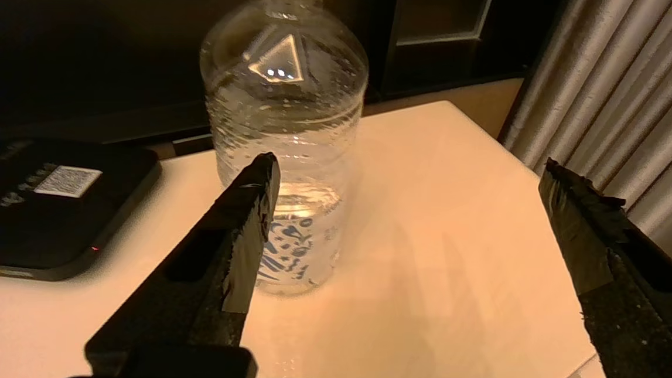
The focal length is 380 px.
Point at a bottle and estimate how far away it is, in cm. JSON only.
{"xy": [287, 123], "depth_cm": 14.5}
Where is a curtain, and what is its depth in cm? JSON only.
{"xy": [644, 82], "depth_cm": 57.1}
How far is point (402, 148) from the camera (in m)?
0.368
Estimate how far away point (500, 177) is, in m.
0.357
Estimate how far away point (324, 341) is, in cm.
22.0
